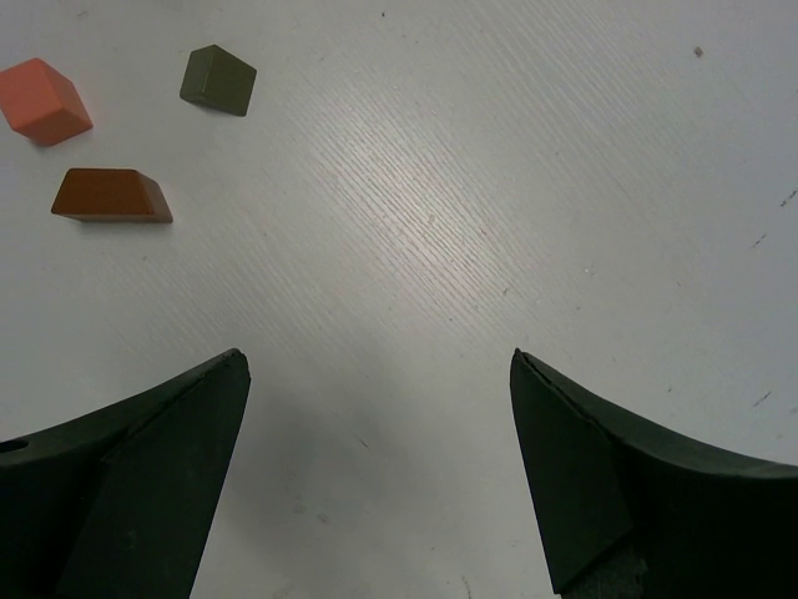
Q1. Starting at the middle of the photo, does the path to the dark brown block near <92, 194> head towards or away from the right border?
A1. away from

Q2. To tap the dark brown block near <92, 194> on the edge farthest from the gripper, which edge should the gripper aim for, left or right as seen by the camera?
A2. left

